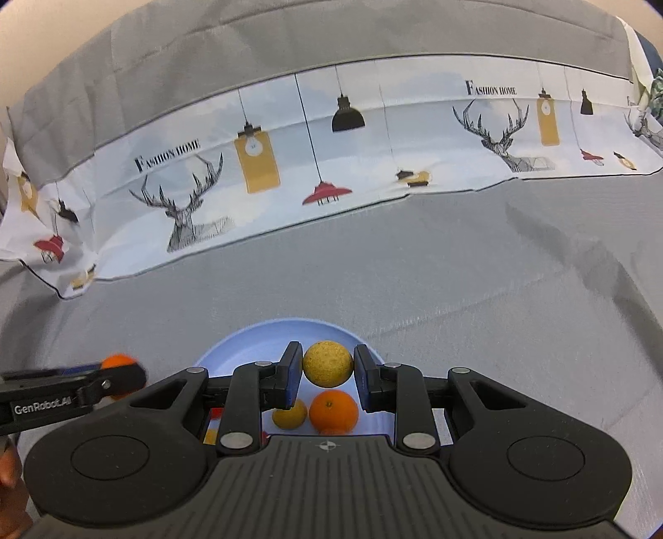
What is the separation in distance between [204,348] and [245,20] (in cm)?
49.9

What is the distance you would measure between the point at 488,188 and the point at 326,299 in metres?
0.313

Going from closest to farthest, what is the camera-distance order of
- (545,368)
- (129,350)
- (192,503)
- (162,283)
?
(192,503) → (545,368) → (129,350) → (162,283)

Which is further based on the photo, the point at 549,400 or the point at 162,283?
the point at 162,283

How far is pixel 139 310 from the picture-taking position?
36.7 cm

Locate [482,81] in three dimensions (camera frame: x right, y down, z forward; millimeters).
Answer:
(288, -368, 443)

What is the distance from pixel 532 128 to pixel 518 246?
37.0 centimetres

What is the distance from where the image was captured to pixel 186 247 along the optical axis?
1.469 ft

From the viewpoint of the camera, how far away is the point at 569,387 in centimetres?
20.6

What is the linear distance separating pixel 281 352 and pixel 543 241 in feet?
1.125

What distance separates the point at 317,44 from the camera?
0.402 meters

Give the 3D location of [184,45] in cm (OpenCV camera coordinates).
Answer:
(-23.9, -38.5, 36.5)

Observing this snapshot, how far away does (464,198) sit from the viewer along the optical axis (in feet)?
1.356

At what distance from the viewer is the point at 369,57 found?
0.419 meters

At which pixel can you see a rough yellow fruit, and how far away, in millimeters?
(327, 363), 128 millimeters

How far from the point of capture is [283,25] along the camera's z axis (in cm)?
37.8

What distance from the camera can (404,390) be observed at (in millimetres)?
81

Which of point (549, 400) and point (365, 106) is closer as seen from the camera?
point (549, 400)
